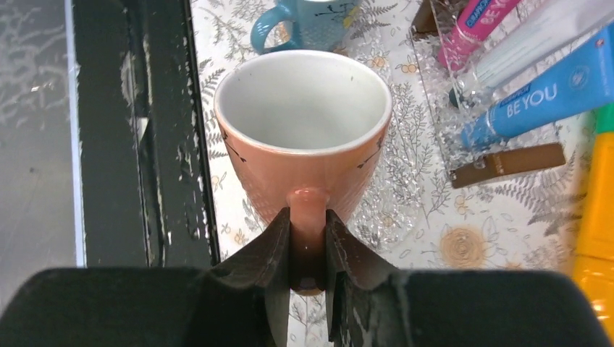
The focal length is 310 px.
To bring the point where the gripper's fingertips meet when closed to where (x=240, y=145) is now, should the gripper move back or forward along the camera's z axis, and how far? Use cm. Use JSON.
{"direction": "back", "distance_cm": 2.1}

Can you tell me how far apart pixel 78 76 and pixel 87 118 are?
5.1 cm

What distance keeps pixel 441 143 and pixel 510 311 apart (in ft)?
1.04

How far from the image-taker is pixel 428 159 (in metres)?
0.32

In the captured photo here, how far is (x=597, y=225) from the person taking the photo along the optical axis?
10.87 inches

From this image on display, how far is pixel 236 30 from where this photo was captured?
34.8 centimetres

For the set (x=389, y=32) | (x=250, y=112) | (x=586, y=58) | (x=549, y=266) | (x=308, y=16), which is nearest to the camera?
(x=250, y=112)

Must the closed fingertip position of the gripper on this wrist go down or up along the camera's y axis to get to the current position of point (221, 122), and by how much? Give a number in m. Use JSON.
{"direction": "up", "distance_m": 0.041}

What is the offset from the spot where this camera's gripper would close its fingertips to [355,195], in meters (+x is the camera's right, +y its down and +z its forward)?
(0.022, -0.009, 0.001)

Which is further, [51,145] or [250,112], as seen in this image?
[51,145]

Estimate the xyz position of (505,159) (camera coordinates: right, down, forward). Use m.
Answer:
(0.153, -0.014, 0.243)

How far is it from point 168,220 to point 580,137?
17.10 inches

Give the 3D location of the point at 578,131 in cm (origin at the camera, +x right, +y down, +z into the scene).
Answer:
(28.5, -4.9, 32.9)

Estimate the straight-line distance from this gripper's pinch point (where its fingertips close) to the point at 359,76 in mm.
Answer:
77

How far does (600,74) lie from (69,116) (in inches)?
17.39

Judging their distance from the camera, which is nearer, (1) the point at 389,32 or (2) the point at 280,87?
(2) the point at 280,87

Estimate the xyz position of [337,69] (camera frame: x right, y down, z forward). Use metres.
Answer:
(0.015, -0.059, 0.170)

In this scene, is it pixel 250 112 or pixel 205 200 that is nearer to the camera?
pixel 250 112

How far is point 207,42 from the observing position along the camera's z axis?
345 millimetres

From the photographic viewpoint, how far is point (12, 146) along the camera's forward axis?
31.8 centimetres

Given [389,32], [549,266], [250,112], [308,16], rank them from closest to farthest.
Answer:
[250,112] < [308,16] < [549,266] < [389,32]

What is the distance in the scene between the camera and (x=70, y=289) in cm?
3.3

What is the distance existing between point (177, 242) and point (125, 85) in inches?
6.98

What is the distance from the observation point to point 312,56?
170 mm

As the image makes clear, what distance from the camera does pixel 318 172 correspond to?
5.02 inches

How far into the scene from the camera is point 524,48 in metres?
0.22

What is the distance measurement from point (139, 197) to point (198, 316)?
0.32m
